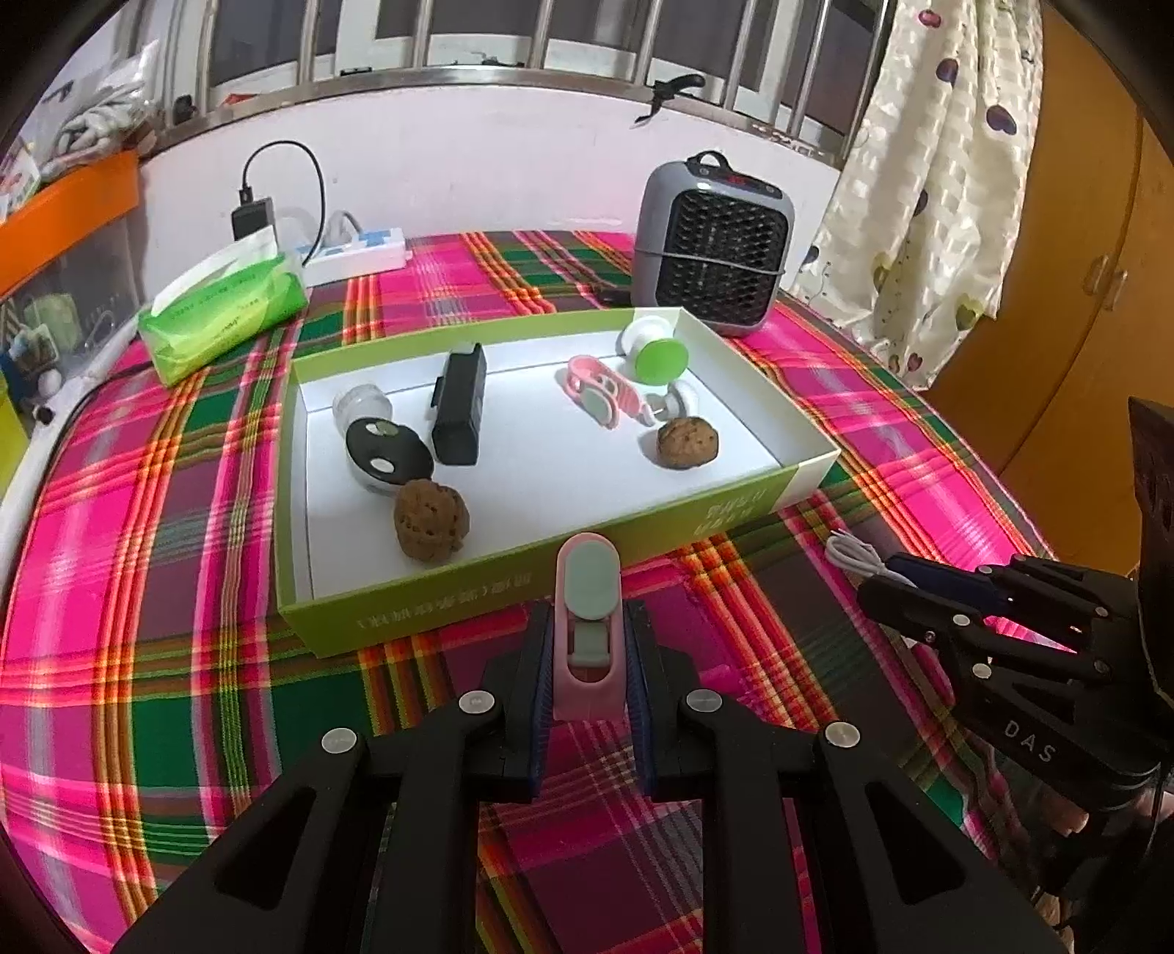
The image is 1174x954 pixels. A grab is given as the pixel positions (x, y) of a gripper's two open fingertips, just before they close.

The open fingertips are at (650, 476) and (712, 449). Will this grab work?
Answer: Yes

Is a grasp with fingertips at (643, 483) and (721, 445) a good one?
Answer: Yes

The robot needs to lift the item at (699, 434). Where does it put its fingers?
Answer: [[636, 457], [723, 462]]

